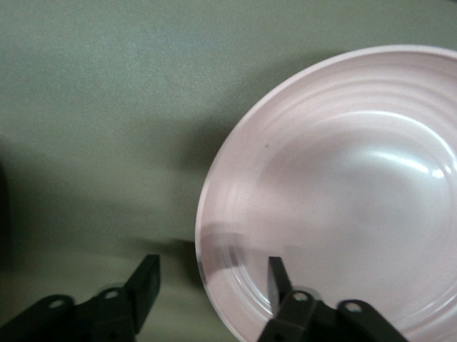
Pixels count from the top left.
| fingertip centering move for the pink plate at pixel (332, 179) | Right by 7.2 centimeters, up by 5.8 centimeters |
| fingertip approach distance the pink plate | 0.8 centimeters |
